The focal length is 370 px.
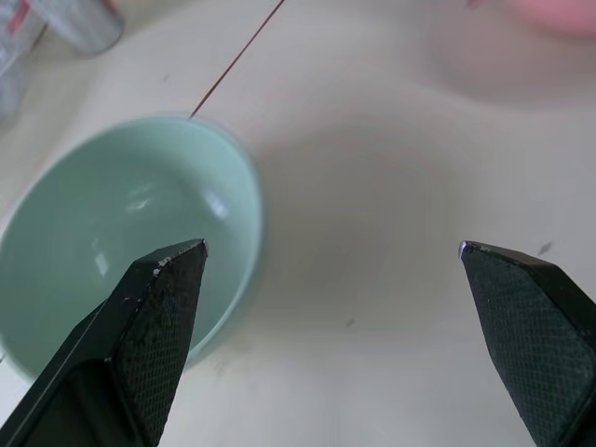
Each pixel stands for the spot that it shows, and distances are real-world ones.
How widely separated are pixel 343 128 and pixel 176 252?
16.8cm

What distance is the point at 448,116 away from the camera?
0.213 meters

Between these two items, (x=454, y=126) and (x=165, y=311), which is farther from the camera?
(x=454, y=126)

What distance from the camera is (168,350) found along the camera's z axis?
0.241ft

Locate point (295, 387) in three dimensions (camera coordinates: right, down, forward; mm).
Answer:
(-1, 78, 176)

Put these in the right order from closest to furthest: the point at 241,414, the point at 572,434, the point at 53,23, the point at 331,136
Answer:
the point at 572,434
the point at 241,414
the point at 331,136
the point at 53,23

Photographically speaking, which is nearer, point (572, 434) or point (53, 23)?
point (572, 434)

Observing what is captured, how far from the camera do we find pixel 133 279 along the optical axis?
7.0cm

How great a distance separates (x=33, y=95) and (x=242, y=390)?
1.054 ft

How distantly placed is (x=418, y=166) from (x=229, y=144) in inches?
4.14

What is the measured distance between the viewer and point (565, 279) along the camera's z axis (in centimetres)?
7.1

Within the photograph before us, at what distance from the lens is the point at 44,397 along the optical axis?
0.173ft

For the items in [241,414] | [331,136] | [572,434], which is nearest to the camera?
[572,434]

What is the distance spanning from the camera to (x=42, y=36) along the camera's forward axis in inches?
13.63

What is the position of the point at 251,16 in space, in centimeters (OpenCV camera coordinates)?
(-3.5, -15.9, 27.5)

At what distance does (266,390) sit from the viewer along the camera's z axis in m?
0.178

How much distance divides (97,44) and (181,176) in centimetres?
19.5

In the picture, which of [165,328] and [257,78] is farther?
[257,78]

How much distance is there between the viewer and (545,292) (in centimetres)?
6.7

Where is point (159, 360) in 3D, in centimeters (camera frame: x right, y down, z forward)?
(-2.6, 2.6, 7.0)

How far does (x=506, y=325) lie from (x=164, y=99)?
269 millimetres

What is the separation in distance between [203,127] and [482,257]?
14.0 centimetres

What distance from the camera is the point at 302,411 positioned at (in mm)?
173
